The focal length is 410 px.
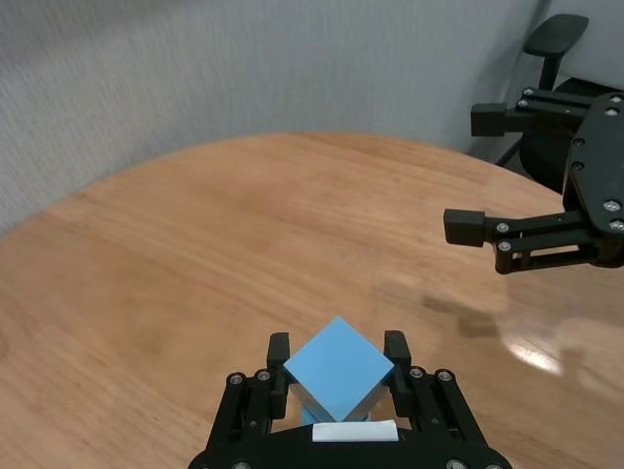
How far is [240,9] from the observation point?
1.405 feet

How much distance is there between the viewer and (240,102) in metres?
0.488

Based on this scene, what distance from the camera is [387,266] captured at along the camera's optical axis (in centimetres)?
30.7

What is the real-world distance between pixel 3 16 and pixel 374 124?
557mm

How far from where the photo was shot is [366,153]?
401mm

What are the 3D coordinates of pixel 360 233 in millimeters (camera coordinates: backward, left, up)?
(-330, -39, 0)

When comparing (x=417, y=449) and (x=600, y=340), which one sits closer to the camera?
(x=417, y=449)

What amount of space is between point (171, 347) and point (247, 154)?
211 mm

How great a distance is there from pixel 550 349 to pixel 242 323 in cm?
19.9

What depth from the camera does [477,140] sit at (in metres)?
1.212

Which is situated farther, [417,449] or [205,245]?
[205,245]

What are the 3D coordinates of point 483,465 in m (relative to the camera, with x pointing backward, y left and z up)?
(-0.095, -0.040, -0.054)

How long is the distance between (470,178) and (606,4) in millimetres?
937

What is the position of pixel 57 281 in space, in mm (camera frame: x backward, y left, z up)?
(-317, 198, -36)

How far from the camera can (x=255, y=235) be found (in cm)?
33.7

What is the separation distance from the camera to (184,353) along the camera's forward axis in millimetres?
269

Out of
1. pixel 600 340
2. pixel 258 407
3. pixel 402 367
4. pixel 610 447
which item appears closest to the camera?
pixel 258 407

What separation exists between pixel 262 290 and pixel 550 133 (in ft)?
0.680

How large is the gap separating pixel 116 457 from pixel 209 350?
0.077m

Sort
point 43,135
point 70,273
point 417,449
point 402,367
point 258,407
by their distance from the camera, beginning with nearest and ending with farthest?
1. point 417,449
2. point 258,407
3. point 402,367
4. point 70,273
5. point 43,135

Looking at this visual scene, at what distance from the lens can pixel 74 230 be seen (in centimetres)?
35.5

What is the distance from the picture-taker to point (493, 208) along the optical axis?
34.0 cm

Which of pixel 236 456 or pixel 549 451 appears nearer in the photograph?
pixel 236 456
